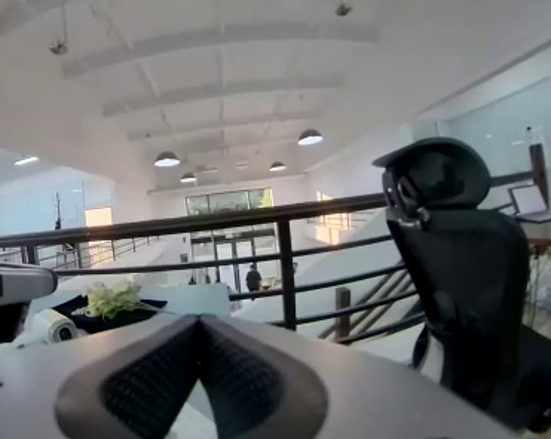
**Question:** Along the viewing direction, how far away is pixel (251, 114)?
**Answer:** About 17.9ft

**Question:** How far away from the viewer does pixel (269, 212) sit?
**Answer:** About 3.5ft

**Question:** Estimate how far pixel (251, 114) lies from pixel (367, 181) in the physical scene.
**Answer:** About 10.6ft

